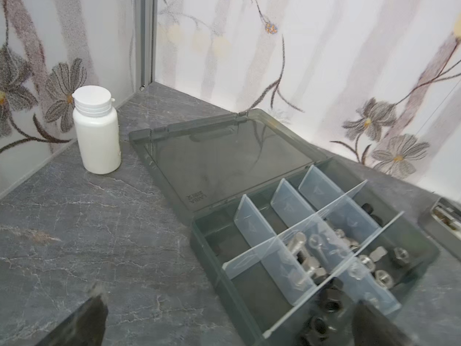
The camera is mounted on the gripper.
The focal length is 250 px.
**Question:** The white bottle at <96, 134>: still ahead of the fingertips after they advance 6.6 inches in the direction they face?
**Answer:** Yes

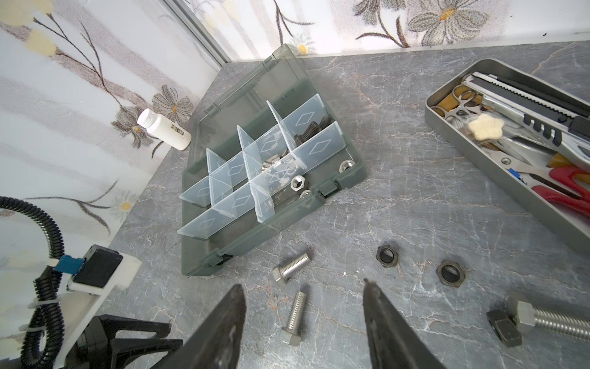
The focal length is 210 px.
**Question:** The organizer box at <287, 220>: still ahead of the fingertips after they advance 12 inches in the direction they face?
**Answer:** No

